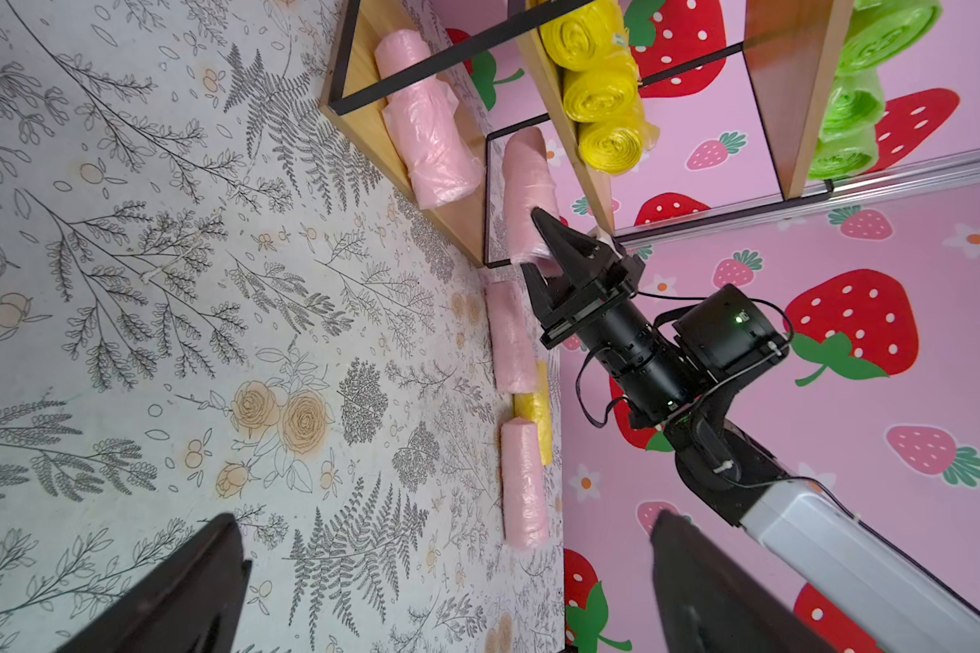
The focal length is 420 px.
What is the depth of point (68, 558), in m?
0.173
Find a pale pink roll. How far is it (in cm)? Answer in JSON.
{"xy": [527, 530], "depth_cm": 50.0}
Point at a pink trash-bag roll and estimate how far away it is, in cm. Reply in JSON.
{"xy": [527, 172], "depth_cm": 41.6}
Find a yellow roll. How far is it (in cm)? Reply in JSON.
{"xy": [531, 406], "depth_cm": 56.7}
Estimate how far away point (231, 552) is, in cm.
8.8
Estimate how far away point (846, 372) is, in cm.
66.1
